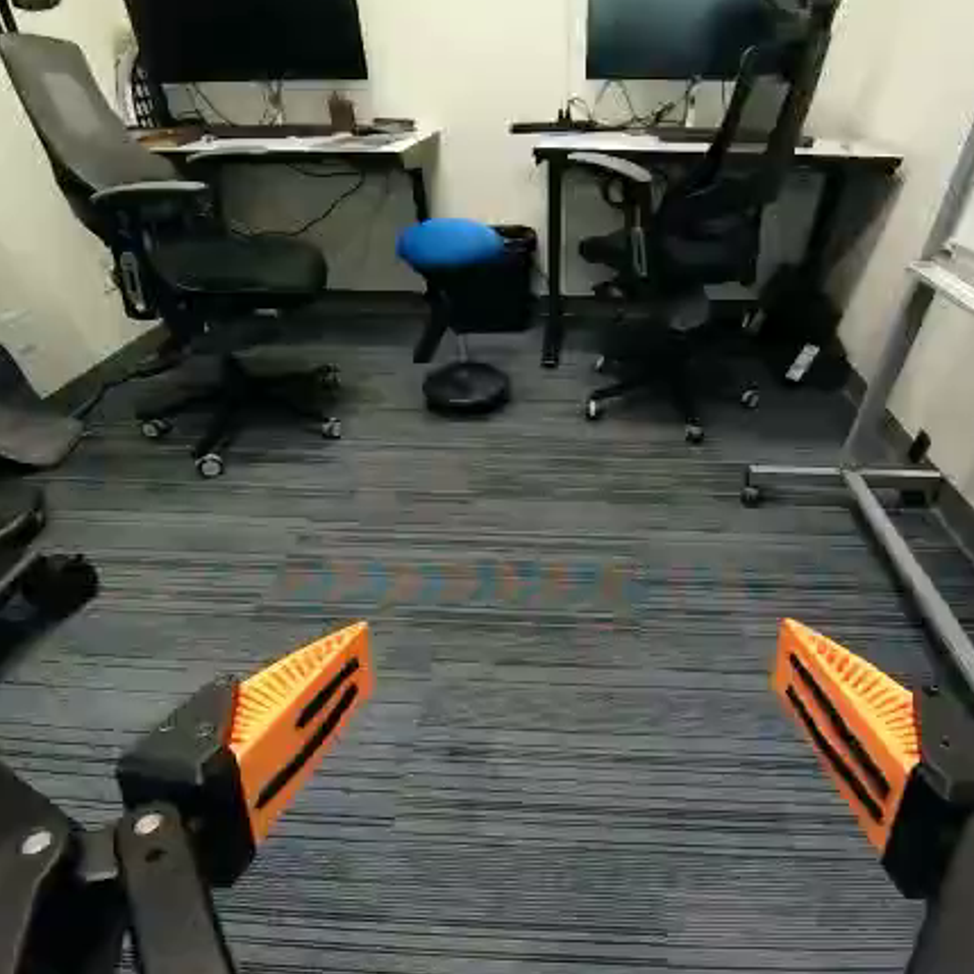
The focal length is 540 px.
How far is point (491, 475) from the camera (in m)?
1.728
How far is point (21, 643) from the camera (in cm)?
120.6
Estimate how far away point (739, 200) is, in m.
1.516
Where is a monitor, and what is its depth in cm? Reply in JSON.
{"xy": [250, 14], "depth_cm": 187.4}
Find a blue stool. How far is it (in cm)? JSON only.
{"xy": [452, 250], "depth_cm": 159.8}
